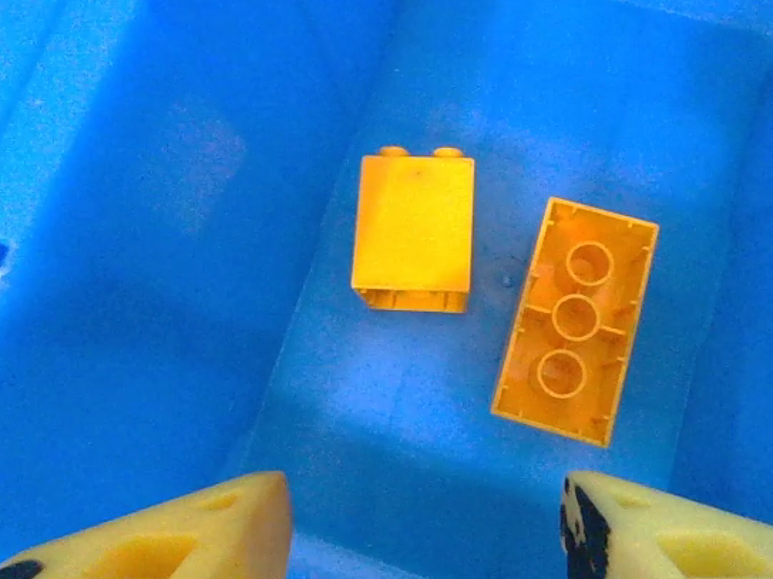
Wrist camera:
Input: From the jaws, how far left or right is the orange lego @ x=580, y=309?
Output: Roughly 4.3 cm to the right.
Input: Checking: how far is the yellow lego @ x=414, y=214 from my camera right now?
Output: It's about 15.2 cm away.
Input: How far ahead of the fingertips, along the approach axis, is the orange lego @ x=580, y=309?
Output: Around 6.7 cm to go.
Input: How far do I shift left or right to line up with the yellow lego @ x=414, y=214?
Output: 0.2 cm to the left to line up with the yellow lego @ x=414, y=214.
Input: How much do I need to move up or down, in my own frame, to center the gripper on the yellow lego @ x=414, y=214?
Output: 2.4 cm up.
